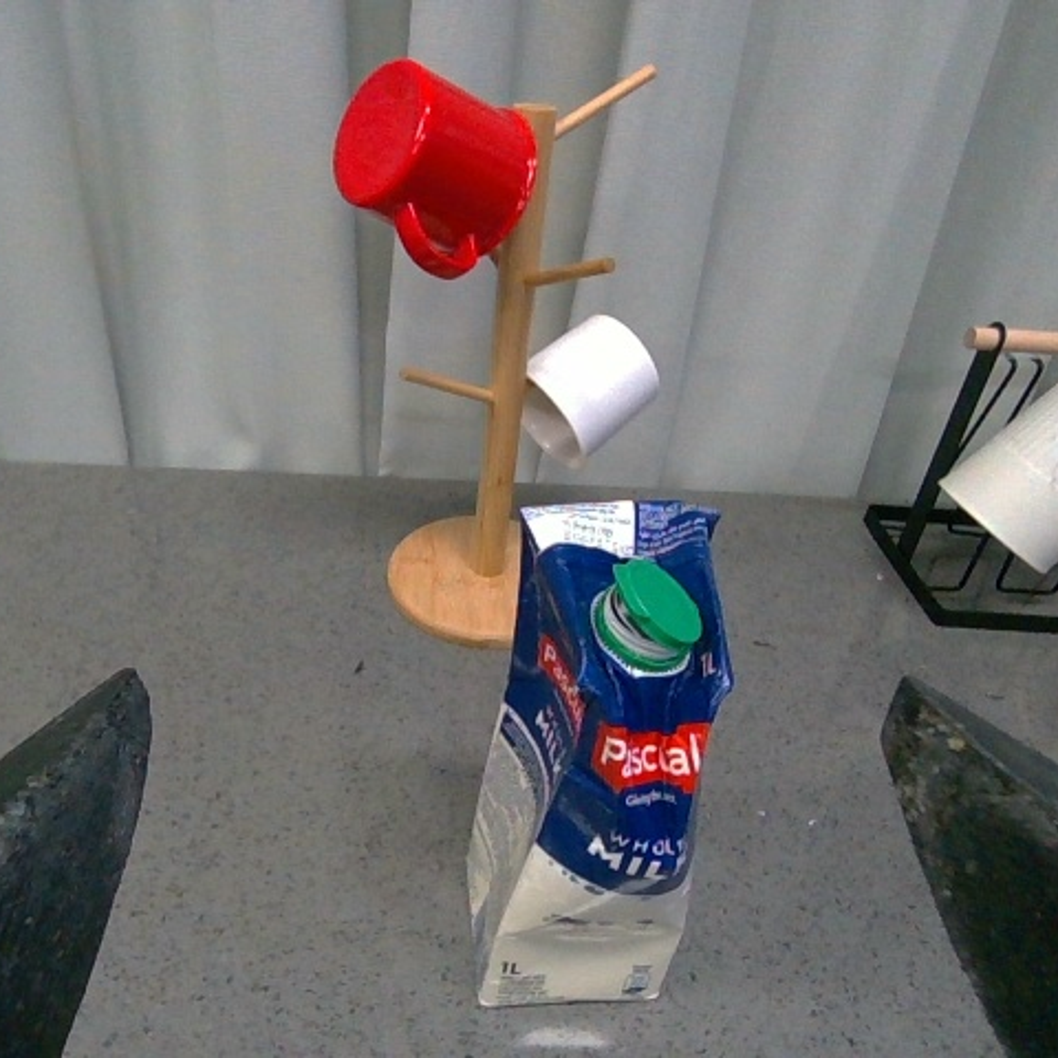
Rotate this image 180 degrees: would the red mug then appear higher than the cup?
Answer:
No.
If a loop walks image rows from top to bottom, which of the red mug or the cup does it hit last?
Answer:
The cup.
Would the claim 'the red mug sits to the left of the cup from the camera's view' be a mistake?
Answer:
No.
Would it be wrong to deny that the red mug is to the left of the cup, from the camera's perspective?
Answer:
Yes.
